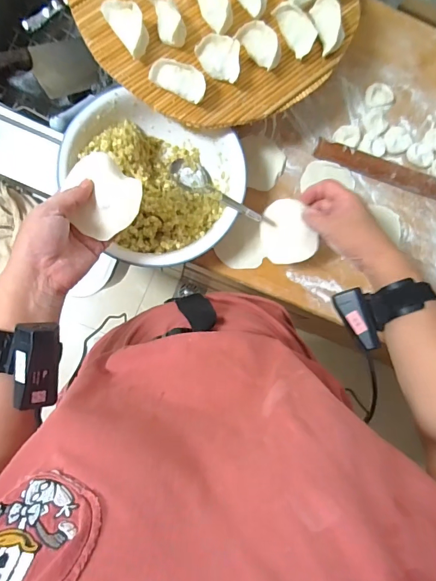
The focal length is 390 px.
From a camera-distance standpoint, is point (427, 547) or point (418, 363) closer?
point (427, 547)

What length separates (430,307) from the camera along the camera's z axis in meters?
0.390

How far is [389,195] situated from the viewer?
58.7 cm

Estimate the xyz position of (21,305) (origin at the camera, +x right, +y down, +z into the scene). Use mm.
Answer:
(-172, 13, 341)

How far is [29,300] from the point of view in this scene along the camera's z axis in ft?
1.129

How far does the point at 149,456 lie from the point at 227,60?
0.414 meters

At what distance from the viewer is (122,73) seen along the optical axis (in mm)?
451

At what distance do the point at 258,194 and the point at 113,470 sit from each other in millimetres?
430

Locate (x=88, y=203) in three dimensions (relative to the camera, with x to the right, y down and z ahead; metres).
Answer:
(-0.127, -0.086, 0.383)

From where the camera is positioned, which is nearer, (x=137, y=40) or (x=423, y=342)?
(x=423, y=342)

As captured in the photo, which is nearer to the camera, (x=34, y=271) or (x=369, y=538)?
(x=369, y=538)

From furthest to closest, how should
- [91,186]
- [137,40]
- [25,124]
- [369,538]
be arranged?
[25,124] → [137,40] → [91,186] → [369,538]

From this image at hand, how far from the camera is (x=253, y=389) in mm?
324

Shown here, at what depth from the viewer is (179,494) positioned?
214 mm

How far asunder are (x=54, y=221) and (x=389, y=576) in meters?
0.338

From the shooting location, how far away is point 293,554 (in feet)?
0.584

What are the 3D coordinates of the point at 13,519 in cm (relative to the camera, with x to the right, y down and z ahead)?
(-10.5, 11.7, 19.9)

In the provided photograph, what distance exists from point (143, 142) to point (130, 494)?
43.4 cm

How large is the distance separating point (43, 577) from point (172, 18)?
497 mm

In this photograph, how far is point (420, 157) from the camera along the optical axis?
0.584 m

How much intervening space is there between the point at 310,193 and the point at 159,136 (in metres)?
0.224

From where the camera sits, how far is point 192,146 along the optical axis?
53.5cm

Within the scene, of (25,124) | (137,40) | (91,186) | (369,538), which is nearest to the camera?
(369,538)
